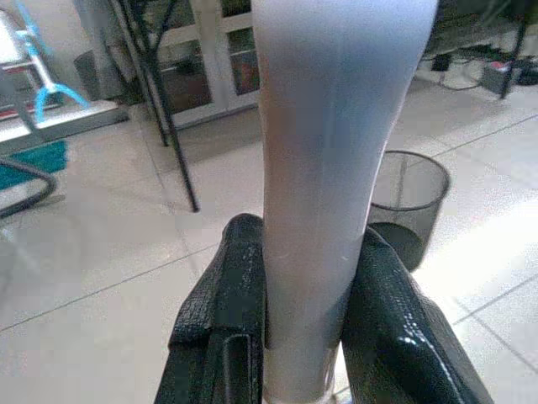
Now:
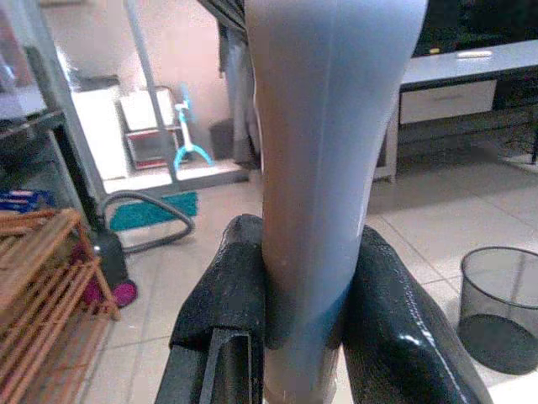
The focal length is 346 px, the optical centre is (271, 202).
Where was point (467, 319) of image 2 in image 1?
hidden
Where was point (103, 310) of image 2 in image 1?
out of view
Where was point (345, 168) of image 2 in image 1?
moved
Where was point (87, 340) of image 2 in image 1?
out of view
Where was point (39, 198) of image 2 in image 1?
out of view
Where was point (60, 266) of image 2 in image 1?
out of view
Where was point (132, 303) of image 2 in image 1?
out of view
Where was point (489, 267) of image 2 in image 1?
[377, 173]
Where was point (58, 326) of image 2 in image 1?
out of view
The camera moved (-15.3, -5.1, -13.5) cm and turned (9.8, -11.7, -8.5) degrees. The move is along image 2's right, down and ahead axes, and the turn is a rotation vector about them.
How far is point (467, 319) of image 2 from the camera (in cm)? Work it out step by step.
Match in image 1: hidden, so can't triangulate
Estimated depth ≈ 85.2 cm
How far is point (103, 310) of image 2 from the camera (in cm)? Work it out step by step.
Match in image 1: out of view, so can't triangulate
Estimated depth ≈ 110.1 cm
